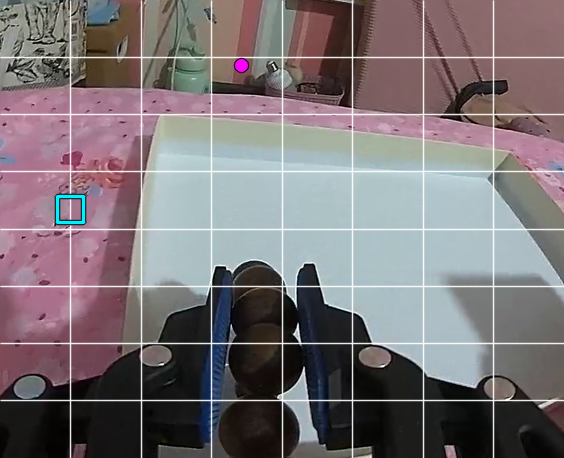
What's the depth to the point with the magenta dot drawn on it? 0.999 m
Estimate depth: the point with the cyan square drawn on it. 0.237 m
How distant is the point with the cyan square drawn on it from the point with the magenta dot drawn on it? 0.866 m
